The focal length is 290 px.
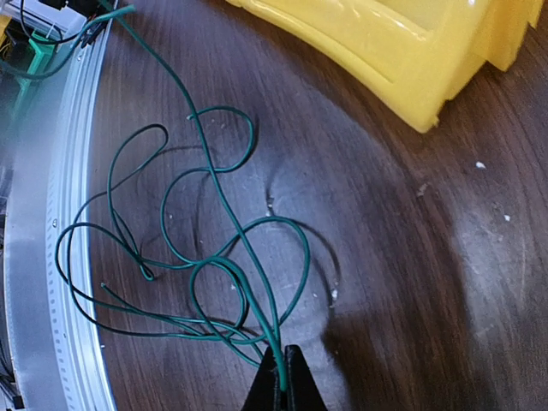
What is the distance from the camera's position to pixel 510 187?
0.272 ft

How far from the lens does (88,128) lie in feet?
0.858

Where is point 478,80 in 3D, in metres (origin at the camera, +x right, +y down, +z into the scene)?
(0.083, -0.051, 0.093)

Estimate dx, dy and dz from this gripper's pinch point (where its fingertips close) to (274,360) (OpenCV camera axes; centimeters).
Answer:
(-0.3, -0.7, -1.3)

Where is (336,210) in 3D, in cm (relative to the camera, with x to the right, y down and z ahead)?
(2.3, 0.3, 11.6)

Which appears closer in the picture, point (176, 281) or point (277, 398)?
point (277, 398)

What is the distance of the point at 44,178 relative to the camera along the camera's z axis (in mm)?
325

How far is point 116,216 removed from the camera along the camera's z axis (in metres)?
0.197

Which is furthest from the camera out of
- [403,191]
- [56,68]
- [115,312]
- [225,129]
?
[56,68]

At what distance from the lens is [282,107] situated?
0.454ft

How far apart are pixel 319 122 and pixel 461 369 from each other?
0.389 feet

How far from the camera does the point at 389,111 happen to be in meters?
0.112

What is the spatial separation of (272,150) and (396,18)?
8.3 centimetres

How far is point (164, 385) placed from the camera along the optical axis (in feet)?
0.480

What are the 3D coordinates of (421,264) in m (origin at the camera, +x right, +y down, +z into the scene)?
(0.052, 0.022, 0.096)

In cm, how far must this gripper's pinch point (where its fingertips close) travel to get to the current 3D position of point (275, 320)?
2.7

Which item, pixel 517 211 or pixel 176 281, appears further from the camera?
pixel 176 281

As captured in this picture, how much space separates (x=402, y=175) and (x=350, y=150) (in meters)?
0.025

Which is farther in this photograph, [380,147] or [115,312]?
[115,312]

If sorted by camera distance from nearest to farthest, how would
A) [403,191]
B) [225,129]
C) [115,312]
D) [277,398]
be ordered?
1. [277,398]
2. [403,191]
3. [225,129]
4. [115,312]

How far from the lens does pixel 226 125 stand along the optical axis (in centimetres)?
15.5

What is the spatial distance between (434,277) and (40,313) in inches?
16.71

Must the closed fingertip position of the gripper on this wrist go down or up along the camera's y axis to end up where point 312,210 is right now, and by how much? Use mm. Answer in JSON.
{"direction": "up", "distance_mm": 52}

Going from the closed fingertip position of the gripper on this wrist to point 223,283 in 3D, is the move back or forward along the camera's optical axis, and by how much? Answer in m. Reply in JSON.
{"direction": "forward", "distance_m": 0.045}

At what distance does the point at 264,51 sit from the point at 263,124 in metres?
0.049

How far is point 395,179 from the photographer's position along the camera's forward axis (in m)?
0.106

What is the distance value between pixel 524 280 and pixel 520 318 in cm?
1.4
